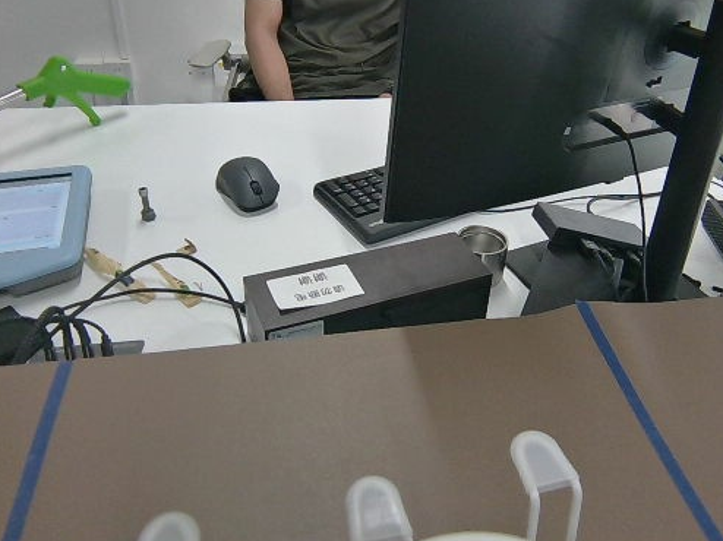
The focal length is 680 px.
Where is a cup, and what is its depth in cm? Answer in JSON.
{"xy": [488, 241], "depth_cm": 74.9}
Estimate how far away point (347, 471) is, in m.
0.421
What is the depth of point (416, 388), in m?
0.482
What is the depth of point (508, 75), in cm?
55.4
